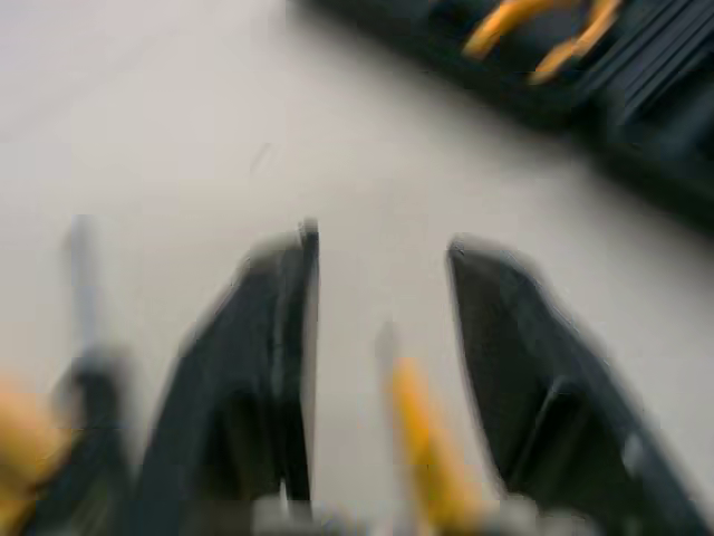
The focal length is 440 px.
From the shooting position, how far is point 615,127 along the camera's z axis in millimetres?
175

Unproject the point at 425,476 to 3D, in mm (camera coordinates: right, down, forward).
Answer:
(21, 66, 137)

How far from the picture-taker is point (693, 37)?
19.8 centimetres

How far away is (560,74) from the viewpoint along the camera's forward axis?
19.4cm

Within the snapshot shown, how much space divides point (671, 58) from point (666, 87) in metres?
0.019

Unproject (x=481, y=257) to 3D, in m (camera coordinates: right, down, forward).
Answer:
(0.024, -0.002, 0.086)

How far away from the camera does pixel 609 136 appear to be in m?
0.174

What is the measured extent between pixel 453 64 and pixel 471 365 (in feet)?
0.549

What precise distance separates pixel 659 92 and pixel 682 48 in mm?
32

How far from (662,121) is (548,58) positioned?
0.185ft

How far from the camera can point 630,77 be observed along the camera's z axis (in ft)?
0.623

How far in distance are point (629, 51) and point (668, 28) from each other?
25mm

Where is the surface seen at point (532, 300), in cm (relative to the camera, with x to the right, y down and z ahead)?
(2.7, 0.5, 6.8)

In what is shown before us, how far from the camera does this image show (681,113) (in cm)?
17.6

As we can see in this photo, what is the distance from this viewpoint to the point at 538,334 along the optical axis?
0.063 metres

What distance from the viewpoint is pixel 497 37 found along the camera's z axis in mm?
211

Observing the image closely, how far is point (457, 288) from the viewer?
97 mm
